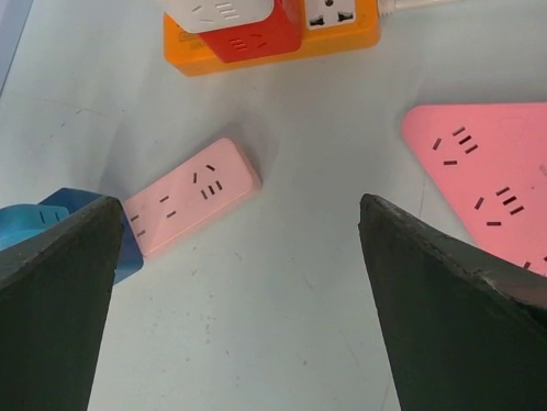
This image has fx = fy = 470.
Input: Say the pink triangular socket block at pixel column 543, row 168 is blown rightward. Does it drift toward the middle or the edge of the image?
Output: The edge.
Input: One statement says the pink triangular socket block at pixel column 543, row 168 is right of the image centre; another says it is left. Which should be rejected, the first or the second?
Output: The second.
